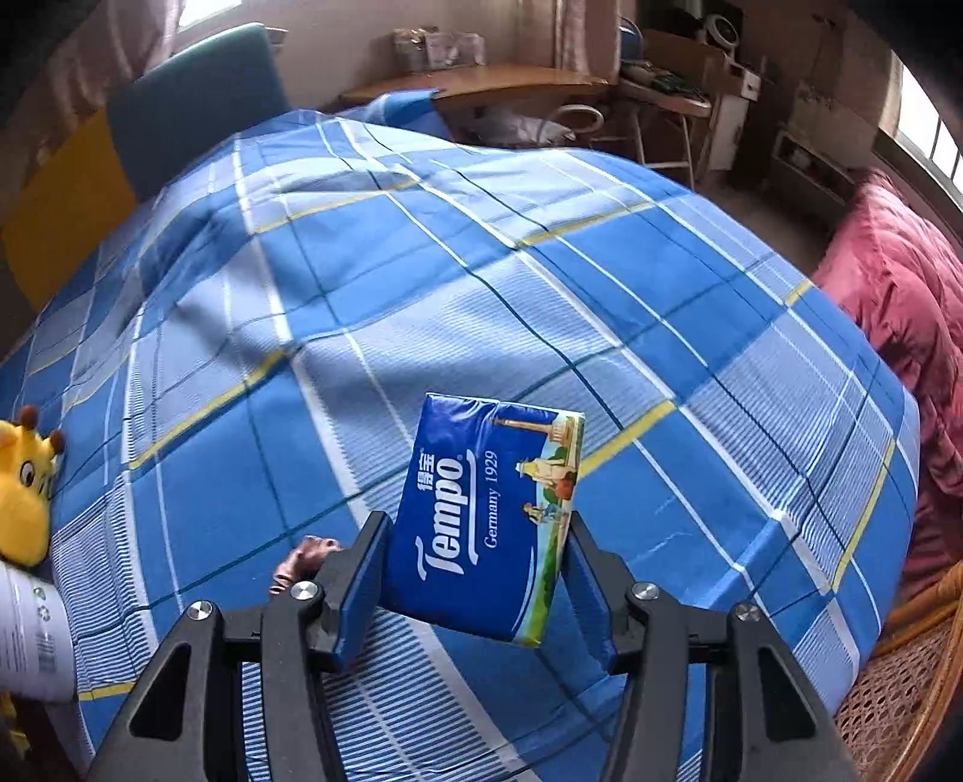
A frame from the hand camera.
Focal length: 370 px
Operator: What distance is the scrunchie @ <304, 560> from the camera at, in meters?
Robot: 0.149 meters
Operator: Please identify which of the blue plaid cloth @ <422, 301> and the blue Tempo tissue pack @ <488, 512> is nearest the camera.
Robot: the blue Tempo tissue pack
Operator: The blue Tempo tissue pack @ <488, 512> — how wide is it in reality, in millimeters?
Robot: 49 millimeters
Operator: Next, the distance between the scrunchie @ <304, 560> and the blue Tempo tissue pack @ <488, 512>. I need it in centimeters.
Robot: 10.2 centimeters
